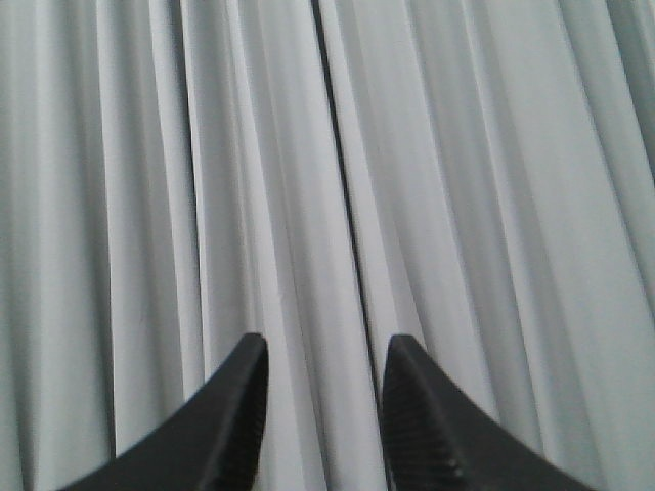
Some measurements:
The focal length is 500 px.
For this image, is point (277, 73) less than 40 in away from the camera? yes
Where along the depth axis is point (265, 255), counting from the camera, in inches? ~29.9 in
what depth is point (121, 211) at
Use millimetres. ~745 mm
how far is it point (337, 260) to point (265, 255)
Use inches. ~4.4 in
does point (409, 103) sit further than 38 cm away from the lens yes
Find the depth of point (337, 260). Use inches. ~30.8 in
